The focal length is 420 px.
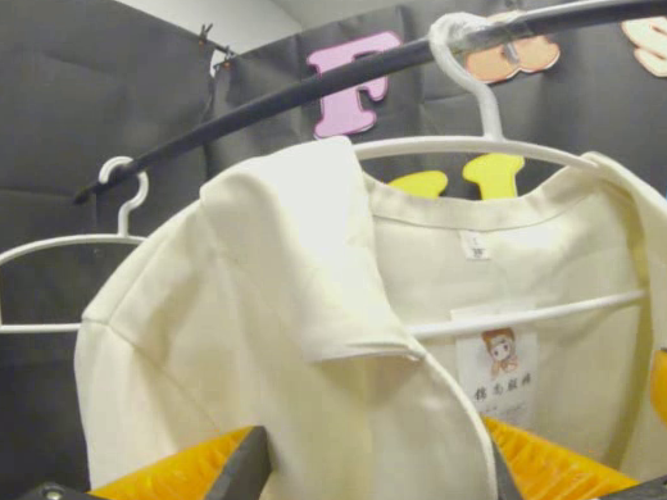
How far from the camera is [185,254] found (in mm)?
160

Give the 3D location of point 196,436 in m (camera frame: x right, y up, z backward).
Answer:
(-0.061, -0.094, -0.157)

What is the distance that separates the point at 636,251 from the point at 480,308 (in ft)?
0.369

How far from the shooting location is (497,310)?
0.200 metres

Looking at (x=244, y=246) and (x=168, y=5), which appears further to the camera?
(x=168, y=5)

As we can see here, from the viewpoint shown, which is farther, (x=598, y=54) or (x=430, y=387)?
(x=598, y=54)

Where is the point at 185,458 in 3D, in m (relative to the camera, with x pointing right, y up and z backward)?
(-0.053, -0.083, -0.120)

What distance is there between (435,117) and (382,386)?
35.43 inches

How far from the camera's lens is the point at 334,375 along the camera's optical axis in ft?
0.528

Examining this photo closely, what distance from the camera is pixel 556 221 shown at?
223 mm

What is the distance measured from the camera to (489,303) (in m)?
0.201

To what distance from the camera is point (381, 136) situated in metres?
0.959

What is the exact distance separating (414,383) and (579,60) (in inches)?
37.23

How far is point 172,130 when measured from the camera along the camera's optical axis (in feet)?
3.574

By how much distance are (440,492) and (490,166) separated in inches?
30.68

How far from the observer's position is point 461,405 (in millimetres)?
108

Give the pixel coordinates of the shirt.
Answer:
(364,422)

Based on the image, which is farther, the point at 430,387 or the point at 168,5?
the point at 168,5
